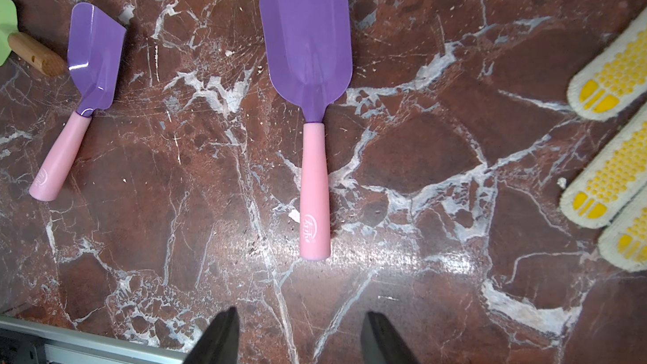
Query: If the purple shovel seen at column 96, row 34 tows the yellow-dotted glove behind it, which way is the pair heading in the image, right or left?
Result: left
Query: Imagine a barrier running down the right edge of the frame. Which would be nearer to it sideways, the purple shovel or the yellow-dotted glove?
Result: the yellow-dotted glove
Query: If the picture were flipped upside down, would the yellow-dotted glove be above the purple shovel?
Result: yes
